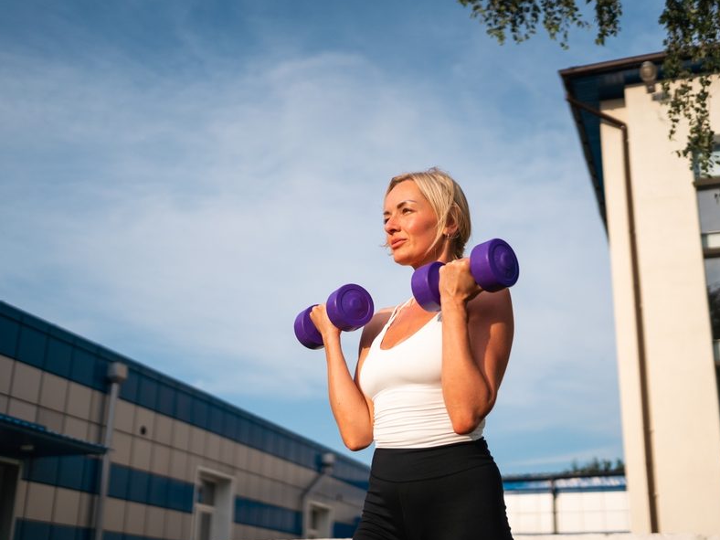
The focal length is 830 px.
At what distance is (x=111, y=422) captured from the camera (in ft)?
65.9

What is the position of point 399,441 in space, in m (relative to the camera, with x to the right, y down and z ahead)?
(0.11, 0.48, 2.29)

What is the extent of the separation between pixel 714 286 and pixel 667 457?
3355 millimetres

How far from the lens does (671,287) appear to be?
15.4 metres

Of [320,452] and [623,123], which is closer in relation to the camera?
[623,123]

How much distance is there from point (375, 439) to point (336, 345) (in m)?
0.35

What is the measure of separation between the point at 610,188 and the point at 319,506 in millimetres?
20132

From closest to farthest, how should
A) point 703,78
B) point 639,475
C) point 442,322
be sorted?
point 442,322, point 703,78, point 639,475

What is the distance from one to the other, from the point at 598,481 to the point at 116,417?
19313 millimetres

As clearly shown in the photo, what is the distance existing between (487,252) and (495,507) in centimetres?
67

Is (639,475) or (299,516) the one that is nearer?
(639,475)

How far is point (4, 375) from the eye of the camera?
1701 cm

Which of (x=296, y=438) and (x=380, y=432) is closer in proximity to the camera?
(x=380, y=432)

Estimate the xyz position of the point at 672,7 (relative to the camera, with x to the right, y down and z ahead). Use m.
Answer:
(3.78, -3.16, 9.85)

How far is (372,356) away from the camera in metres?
2.52

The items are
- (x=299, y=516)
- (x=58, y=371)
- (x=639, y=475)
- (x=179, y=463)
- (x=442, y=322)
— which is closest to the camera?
(x=442, y=322)

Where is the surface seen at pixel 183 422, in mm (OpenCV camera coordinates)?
(-4976, 4305, 23665)

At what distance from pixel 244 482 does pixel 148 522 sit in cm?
538

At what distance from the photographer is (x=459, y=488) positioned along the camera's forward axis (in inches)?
84.7

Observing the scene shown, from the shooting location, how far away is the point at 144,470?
71.1 feet

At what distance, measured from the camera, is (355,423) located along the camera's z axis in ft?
8.16

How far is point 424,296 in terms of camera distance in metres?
2.24

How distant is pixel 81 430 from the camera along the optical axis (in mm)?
19366
